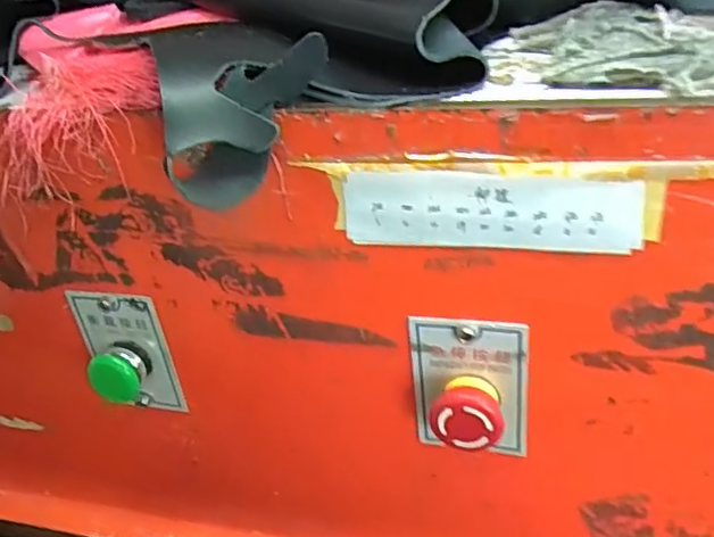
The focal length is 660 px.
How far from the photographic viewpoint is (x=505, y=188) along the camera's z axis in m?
0.287

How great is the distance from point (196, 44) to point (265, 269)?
4.81 inches

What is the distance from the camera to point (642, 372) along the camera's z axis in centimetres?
32.2

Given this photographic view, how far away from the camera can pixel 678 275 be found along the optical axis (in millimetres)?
290

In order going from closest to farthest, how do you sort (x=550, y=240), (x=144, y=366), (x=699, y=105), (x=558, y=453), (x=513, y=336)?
1. (x=699, y=105)
2. (x=550, y=240)
3. (x=513, y=336)
4. (x=558, y=453)
5. (x=144, y=366)

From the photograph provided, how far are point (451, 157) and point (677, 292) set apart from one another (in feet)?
0.388

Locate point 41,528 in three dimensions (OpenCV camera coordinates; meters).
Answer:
(-0.249, 0.205, 0.520)

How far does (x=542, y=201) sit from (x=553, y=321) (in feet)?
0.217

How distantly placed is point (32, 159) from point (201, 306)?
0.384 feet

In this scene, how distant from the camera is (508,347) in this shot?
333 mm

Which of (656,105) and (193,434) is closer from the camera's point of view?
(656,105)

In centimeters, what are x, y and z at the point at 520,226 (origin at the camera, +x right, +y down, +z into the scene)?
(7.3, -1.9, 29.6)

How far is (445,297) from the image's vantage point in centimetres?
32.9

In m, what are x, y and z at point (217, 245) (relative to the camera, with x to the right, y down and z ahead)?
(-0.075, -0.012, 0.353)

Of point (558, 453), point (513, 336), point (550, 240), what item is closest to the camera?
point (550, 240)

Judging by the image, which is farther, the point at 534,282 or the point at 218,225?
the point at 218,225

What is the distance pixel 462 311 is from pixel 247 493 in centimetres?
23.9

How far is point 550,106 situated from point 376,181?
0.269 ft

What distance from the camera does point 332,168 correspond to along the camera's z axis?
307 mm

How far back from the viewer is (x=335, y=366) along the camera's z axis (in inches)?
14.97

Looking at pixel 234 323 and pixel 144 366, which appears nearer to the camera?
pixel 234 323

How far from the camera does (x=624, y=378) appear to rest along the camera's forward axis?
0.327m

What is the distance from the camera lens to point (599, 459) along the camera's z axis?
1.181ft
